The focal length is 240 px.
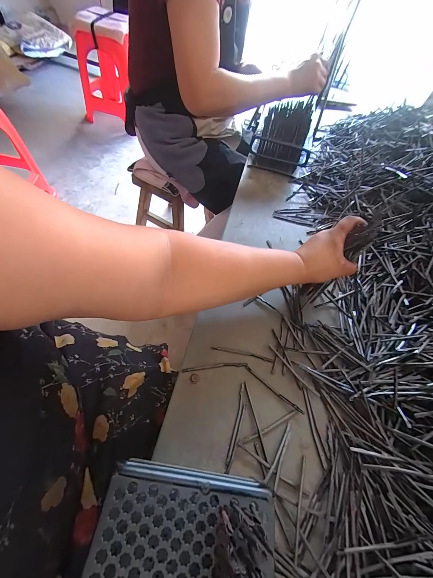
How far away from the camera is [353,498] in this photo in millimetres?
274

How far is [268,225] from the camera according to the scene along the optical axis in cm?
53.0

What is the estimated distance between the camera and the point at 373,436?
31.5 cm

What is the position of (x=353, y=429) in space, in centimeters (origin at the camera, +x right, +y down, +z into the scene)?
(18.7, 19.2, 32.5)

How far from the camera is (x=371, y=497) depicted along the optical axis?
283mm

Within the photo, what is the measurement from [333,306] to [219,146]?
23.73 inches

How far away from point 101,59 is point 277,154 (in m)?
1.447

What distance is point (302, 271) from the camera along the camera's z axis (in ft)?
1.151

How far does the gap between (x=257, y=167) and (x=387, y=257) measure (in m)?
0.391

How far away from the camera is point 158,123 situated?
668mm

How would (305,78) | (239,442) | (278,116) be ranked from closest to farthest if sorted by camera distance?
(239,442) → (305,78) → (278,116)

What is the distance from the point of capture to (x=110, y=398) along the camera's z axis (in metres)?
0.316

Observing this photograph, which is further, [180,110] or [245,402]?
[180,110]

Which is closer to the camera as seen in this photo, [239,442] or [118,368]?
[239,442]

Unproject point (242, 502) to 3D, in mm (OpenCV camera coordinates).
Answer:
(23, 189, 211)

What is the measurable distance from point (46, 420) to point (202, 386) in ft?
0.592

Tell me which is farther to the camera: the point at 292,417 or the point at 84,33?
the point at 84,33

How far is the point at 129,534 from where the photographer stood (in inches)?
7.33

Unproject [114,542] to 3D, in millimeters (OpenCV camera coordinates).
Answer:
(-79, 195, 183)

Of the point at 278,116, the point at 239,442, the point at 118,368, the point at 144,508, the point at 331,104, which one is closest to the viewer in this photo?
the point at 144,508

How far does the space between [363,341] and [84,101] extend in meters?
1.924

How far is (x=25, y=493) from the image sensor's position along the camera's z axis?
20.9 cm

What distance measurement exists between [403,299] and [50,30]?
2.578 meters
